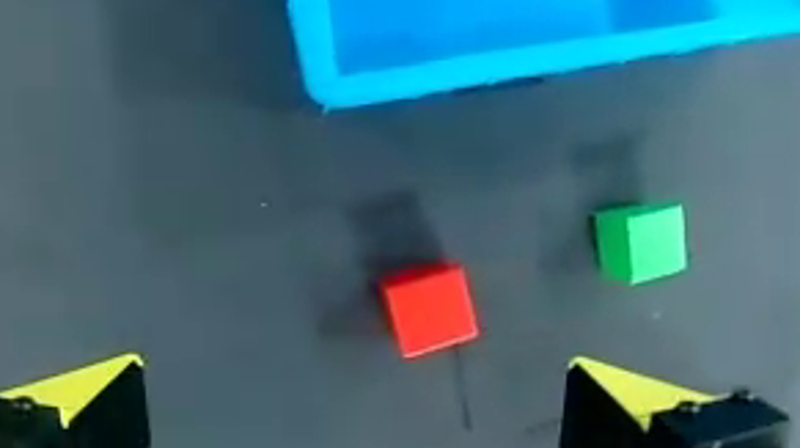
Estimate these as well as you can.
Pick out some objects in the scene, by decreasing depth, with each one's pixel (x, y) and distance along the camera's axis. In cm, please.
- green cube: [636, 245], 21.7 cm
- red cube: [430, 309], 21.3 cm

